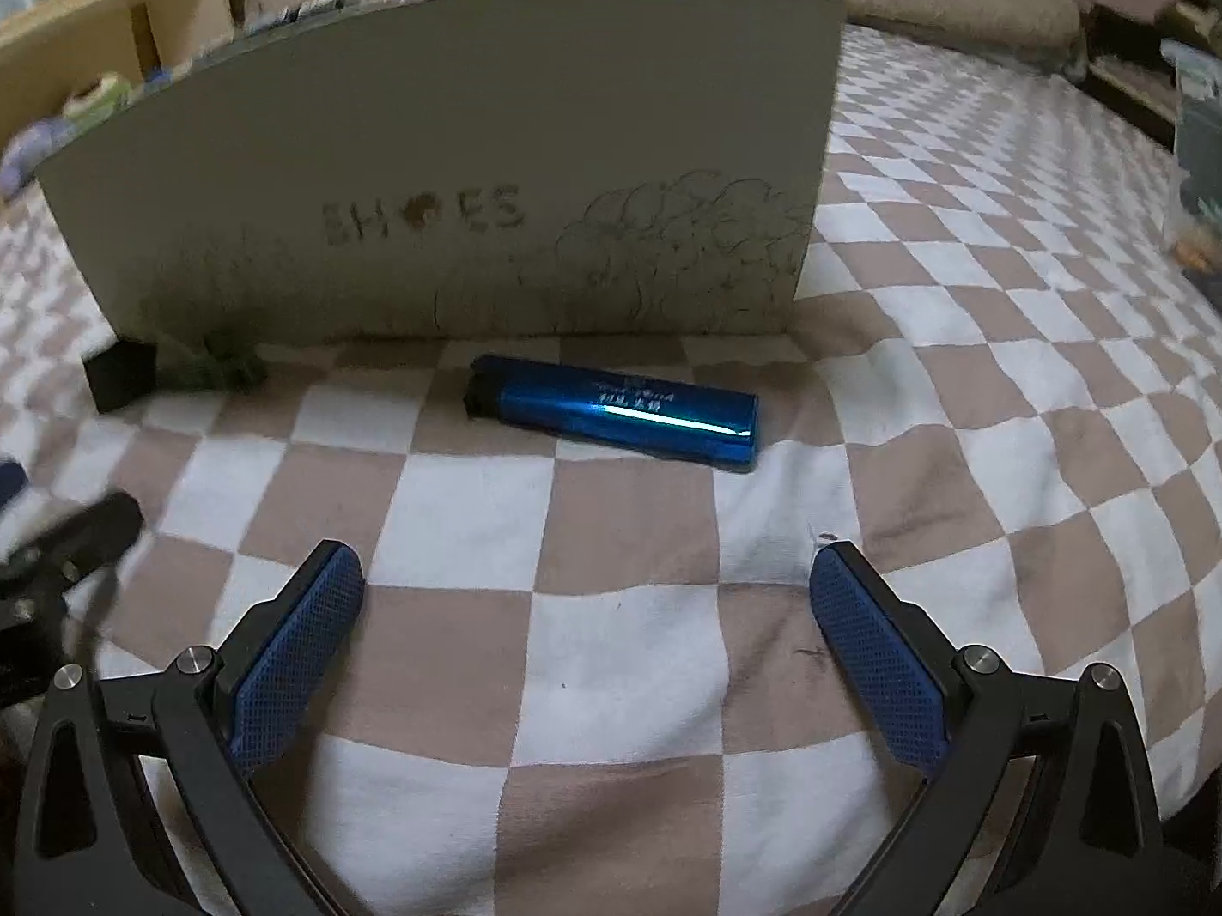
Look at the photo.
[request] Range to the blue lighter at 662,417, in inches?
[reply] 5.2 in
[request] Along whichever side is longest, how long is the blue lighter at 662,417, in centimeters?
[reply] 7.8 cm
